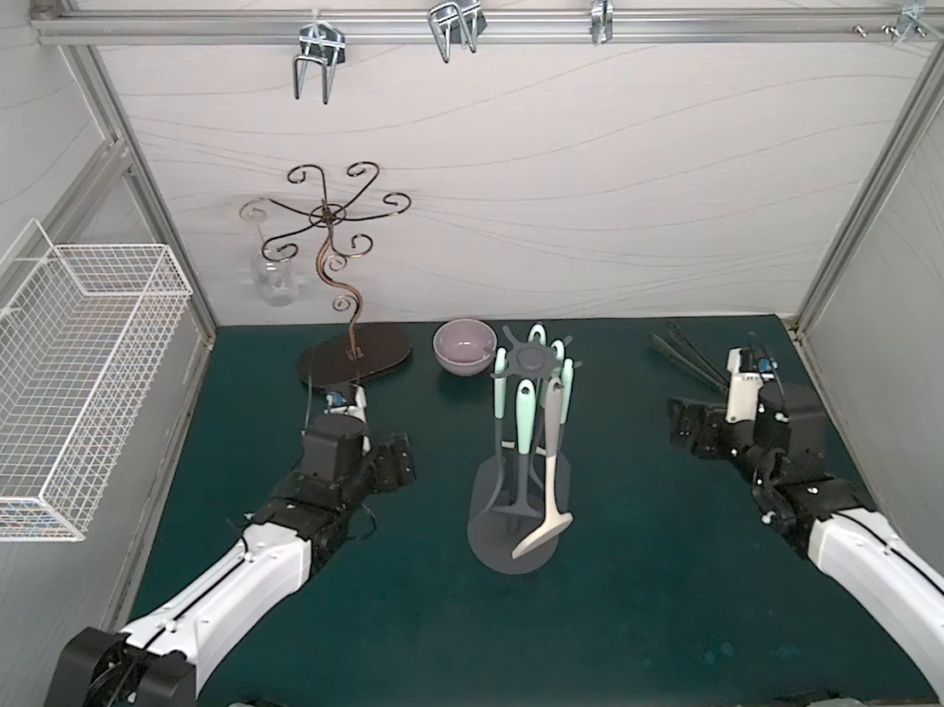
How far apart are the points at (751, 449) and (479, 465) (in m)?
0.369
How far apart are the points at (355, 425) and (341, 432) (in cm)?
2.7
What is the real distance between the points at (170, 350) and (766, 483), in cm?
69.9
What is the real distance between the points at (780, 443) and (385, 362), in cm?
69.5
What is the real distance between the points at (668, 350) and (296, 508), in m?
0.789
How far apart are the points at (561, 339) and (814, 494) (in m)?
0.295
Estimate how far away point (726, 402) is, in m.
0.756
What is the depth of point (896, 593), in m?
0.502
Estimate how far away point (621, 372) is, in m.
1.193
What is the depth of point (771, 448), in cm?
64.4
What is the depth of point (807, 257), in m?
1.155
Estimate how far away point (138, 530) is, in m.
1.007
